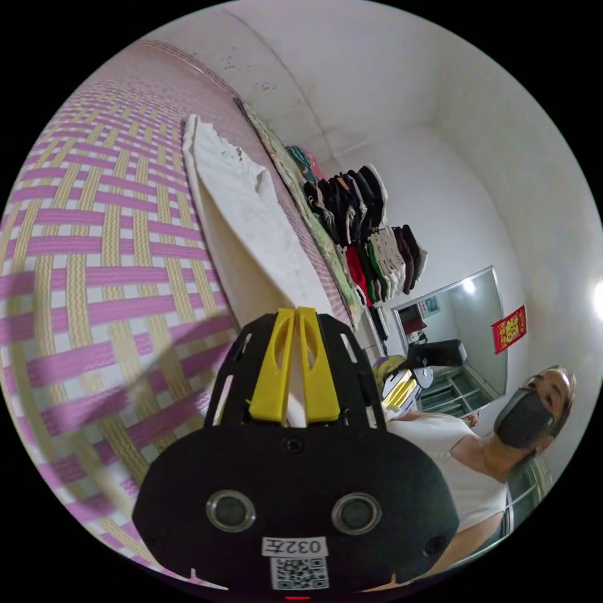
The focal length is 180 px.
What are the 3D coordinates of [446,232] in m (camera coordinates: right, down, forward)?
(1.626, -0.850, 1.478)

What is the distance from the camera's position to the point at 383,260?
74.4 centimetres

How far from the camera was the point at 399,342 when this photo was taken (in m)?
1.909

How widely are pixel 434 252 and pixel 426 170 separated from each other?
1.039 meters

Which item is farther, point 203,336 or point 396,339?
point 396,339

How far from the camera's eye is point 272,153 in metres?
0.764

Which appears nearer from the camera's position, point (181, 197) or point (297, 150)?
point (181, 197)

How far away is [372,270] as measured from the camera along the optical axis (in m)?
0.773

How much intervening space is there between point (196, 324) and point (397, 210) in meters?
2.205

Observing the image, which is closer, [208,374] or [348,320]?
[208,374]

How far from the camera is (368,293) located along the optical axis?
0.876 metres

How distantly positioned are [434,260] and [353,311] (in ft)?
5.305

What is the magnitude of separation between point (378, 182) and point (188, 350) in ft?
3.635

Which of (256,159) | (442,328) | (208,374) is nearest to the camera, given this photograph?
(208,374)

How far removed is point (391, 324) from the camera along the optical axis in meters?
1.915

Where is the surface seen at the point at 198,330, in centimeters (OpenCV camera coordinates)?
(-8.7, 1.9, 13.2)

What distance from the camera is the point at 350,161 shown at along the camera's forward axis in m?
1.685

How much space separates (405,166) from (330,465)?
256.0 cm

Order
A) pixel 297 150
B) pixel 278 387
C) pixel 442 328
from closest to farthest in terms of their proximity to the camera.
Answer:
pixel 278 387, pixel 297 150, pixel 442 328

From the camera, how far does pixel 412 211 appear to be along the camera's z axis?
1.586 meters

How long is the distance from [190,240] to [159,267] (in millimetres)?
53

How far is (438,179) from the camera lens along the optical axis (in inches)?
53.66

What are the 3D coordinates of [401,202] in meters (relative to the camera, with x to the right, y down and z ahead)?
(1.125, -1.190, 1.606)
